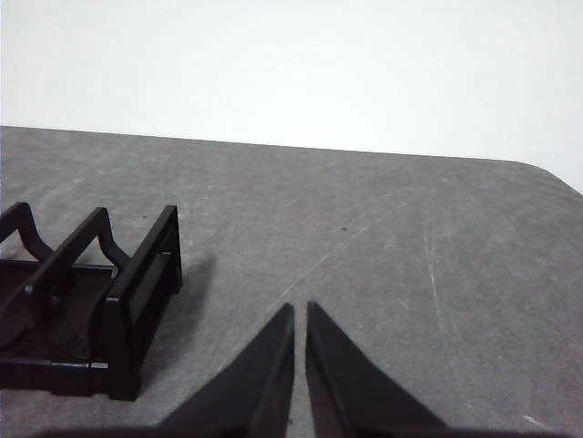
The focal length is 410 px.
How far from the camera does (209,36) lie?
0.65 meters

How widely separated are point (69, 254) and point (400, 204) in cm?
39.9

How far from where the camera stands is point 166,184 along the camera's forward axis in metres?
0.54

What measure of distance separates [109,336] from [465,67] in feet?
2.15

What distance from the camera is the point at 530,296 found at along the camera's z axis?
38.4 cm

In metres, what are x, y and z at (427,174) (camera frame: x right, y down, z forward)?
(0.206, -0.069, 0.657)

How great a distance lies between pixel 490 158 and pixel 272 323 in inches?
28.98

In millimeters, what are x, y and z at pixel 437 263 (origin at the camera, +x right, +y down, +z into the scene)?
(143, 47, 423)

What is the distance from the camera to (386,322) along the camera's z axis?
1.102ft

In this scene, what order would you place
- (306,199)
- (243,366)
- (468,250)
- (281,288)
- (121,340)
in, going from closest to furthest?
(243,366)
(121,340)
(281,288)
(468,250)
(306,199)

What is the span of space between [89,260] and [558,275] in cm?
46.1

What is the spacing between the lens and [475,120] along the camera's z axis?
2.327ft

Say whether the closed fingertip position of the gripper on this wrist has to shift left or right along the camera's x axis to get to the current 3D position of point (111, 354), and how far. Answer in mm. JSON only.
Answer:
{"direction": "left", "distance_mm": 109}

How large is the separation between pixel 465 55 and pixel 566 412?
0.56 meters

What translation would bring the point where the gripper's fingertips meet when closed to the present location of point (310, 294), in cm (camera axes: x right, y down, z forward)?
(0.9, 3.8, 23.7)

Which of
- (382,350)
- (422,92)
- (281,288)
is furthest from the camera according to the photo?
(422,92)

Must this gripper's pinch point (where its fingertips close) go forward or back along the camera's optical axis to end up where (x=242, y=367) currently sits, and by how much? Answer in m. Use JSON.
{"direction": "back", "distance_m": 0.039}

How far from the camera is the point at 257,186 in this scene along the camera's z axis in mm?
562

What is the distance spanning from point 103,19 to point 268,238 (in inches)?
18.69

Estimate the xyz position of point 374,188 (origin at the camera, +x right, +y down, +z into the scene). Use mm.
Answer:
(109, -42, 587)

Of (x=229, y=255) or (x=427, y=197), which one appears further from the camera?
(x=427, y=197)

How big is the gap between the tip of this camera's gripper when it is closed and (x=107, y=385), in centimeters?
19.1

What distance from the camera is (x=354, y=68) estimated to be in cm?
67.3

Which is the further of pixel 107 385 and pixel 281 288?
pixel 281 288

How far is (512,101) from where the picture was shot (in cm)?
69.3

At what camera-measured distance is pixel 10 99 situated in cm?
70.1

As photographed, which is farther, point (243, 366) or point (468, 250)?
point (468, 250)
